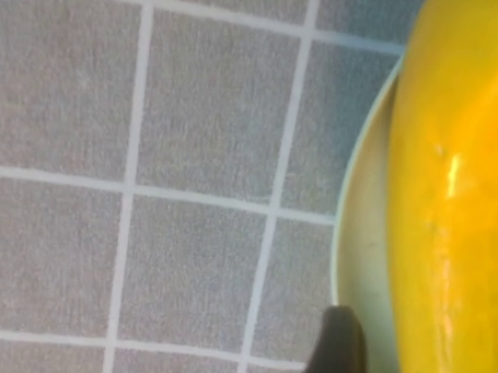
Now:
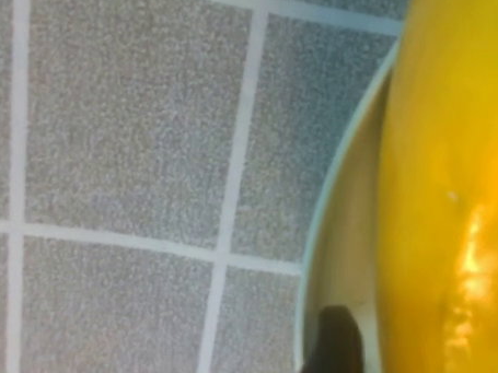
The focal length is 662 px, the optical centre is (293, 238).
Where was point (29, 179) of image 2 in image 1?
[140, 154]
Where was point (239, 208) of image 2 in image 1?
[287, 174]
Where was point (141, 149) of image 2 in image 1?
[219, 133]
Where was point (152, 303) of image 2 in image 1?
[221, 246]
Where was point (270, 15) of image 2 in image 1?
[313, 41]
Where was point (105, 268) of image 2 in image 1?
[189, 219]
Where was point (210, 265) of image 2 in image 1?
[265, 217]
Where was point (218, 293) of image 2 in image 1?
[268, 239]
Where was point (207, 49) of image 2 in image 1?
[269, 64]
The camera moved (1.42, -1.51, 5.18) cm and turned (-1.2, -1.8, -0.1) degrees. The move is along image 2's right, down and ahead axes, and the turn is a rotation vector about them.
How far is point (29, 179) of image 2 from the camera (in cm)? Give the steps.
Match in image 1: (140, 154)
Lens distortion: small
Corrected for the turn = (140, 154) rotated by (1.2, 1.8, 0.1) degrees = (162, 140)
Parallax in x = 162 - 29 = 133 px
Pixels from centre = 162 - 293 = -131 px
Depth = (focal length * move right - pixels from centre * move ahead) / parallax = (662 * 1.42 - (-131) * 5.18) / 133 = (940.04 - (-678.58)) / 133 = 1618.62 / 133 = 12.2 cm
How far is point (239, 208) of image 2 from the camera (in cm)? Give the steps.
Match in image 1: (287, 174)
Lens distortion: small
Corrected for the turn = (287, 174) rotated by (1.2, 1.8, 0.1) degrees = (308, 160)
Parallax in x = 308 - 239 = 69 px
Pixels from centre = 308 - 293 = 15 px
Depth = (focal length * move right - pixels from centre * move ahead) / parallax = (662 * 1.42 - 15 * 5.18) / 69 = (940.04 - 77.7) / 69 = 862.34 / 69 = 12.5 cm
